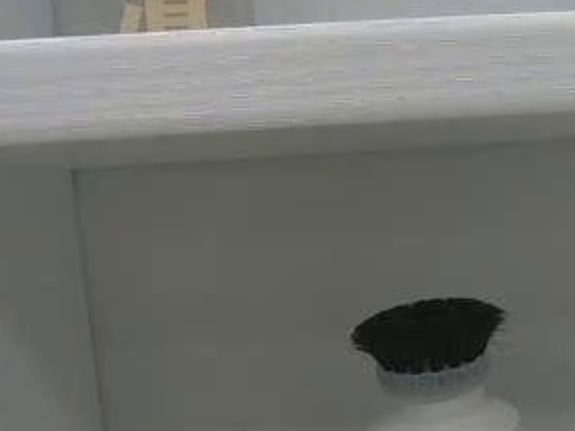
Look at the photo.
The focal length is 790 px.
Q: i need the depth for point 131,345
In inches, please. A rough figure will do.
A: around 9 in
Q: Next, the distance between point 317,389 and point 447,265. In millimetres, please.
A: around 50 mm
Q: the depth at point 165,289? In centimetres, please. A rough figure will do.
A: around 22 cm
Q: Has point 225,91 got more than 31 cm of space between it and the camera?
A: nope
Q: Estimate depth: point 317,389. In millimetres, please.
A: around 215 mm
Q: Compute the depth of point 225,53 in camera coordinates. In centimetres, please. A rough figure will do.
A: around 14 cm
